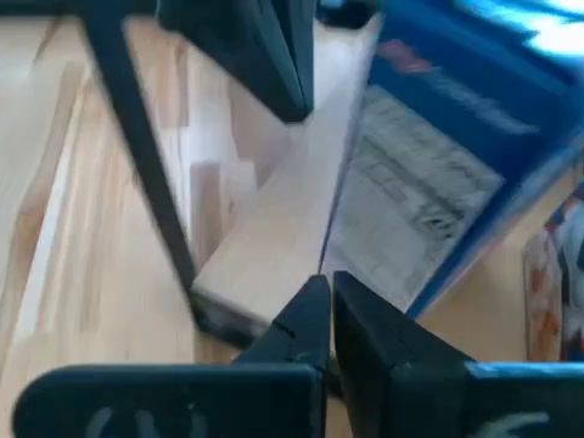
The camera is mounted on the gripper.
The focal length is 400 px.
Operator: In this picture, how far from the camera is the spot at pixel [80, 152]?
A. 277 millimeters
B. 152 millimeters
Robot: A.
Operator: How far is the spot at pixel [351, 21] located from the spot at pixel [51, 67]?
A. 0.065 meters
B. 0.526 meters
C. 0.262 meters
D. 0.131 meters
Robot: C.
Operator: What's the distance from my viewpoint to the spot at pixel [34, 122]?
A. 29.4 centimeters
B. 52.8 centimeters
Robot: A.
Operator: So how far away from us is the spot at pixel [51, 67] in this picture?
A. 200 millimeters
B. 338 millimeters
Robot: B.
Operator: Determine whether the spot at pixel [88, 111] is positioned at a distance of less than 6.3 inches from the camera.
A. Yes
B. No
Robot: B.
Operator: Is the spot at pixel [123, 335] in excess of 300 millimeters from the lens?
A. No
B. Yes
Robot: A.
